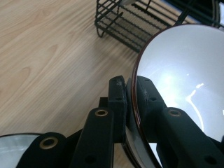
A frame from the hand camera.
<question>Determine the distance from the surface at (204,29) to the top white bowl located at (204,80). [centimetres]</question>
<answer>6.0 centimetres</answer>
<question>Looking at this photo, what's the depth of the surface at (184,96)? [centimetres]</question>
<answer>17.9 centimetres</answer>
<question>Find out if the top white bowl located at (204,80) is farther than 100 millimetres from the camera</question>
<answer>yes</answer>
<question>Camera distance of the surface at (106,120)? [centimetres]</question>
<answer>6.8 centimetres</answer>
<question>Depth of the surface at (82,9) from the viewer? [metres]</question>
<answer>0.264 metres</answer>
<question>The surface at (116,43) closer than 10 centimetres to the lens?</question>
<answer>no</answer>
